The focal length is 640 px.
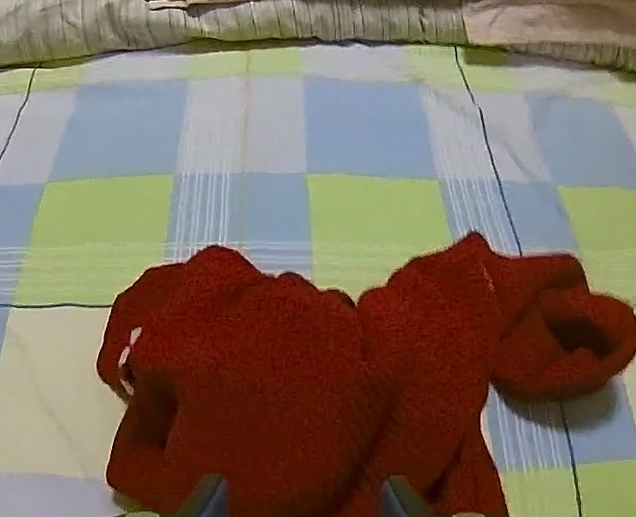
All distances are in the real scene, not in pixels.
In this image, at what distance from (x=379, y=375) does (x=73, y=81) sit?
58.5 cm

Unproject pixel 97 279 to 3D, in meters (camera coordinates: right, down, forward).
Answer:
(-0.204, 0.016, 0.580)

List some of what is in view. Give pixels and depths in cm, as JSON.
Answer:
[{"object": "checked bedspread", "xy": [232, 149], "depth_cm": 69.9}, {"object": "red sweater", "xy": [283, 378], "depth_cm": 41.0}]

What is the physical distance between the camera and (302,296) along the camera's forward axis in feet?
1.46

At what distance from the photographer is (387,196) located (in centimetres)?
66.8

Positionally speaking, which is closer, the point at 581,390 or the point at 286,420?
the point at 286,420

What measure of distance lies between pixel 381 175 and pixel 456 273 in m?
0.17

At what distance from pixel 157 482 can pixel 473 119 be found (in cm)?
55.3

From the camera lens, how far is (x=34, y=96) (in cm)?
75.3

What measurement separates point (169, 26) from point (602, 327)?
2.045 feet

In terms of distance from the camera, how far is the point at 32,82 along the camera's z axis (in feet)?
2.53

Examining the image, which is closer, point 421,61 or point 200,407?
point 200,407

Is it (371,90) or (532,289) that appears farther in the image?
(371,90)

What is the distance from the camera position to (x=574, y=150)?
0.74 metres

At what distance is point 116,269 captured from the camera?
0.59m

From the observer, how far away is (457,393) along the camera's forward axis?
475mm

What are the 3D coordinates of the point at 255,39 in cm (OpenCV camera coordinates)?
(-8.2, -29.4, 83.0)

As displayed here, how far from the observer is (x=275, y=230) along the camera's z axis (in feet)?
2.07
